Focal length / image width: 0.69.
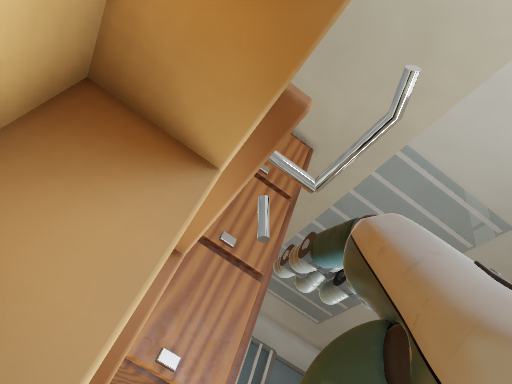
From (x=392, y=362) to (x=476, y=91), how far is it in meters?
1.92

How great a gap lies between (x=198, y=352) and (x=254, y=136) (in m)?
0.98

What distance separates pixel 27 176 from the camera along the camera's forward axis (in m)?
0.10

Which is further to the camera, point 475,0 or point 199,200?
point 475,0

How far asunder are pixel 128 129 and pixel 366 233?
91mm

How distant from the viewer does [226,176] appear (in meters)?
0.20

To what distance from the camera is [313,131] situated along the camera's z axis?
6.356 ft

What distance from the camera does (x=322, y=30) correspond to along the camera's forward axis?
0.10m

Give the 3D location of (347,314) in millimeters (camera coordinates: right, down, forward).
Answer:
(768, 1028, 3016)

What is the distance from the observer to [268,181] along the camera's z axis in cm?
160.5

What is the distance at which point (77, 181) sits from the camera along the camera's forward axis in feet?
0.35

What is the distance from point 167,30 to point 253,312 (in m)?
1.19

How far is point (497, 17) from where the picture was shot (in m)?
1.39

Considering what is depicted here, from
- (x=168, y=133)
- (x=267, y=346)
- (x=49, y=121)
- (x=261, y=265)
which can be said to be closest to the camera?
(x=49, y=121)

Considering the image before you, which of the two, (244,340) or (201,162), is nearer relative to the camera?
(201,162)

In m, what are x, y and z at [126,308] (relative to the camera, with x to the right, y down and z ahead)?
(-0.033, 0.030, 0.093)

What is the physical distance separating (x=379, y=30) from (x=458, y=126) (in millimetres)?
646

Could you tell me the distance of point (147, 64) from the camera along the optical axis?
120 millimetres

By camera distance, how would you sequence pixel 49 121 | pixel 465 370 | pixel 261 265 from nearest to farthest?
1. pixel 465 370
2. pixel 49 121
3. pixel 261 265

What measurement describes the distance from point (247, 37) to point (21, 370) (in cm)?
9.9

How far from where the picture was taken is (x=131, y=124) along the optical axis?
0.423ft

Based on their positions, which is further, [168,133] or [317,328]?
[317,328]

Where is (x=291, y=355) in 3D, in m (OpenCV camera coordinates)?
(0.329, 1.514, 3.329)
